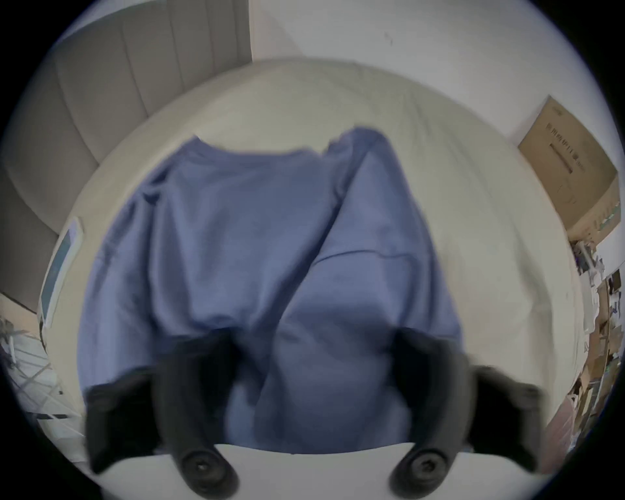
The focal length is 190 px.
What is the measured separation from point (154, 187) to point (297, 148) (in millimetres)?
178

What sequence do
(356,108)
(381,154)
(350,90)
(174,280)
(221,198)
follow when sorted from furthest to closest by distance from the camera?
(350,90) > (356,108) > (381,154) > (221,198) > (174,280)

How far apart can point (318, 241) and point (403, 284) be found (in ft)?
0.272

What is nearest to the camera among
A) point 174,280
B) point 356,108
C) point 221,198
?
point 174,280

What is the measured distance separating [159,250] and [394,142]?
27.6 centimetres

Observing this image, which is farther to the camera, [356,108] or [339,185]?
[356,108]

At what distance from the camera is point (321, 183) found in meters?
0.169

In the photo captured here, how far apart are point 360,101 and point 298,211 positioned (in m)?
0.248

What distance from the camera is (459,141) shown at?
0.226 m

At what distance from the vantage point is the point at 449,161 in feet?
0.601

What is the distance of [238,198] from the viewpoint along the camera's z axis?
0.532 ft

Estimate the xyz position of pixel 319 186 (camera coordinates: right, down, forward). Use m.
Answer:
(0.007, -0.061, 0.168)

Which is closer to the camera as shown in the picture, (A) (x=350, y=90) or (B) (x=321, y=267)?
(B) (x=321, y=267)

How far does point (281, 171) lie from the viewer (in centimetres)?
17.5

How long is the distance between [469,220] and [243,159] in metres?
0.251

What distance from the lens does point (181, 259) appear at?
0.137 metres

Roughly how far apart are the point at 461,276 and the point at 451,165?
158 mm

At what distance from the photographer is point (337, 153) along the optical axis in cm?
19.0

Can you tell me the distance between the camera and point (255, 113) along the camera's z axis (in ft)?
0.654

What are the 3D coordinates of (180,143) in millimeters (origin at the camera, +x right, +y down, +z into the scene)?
(-173, -141, 174)

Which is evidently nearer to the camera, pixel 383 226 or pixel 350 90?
pixel 383 226

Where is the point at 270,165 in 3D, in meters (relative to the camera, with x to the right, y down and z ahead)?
(-0.045, -0.089, 0.179)

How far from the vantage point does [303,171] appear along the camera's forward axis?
6.83 inches
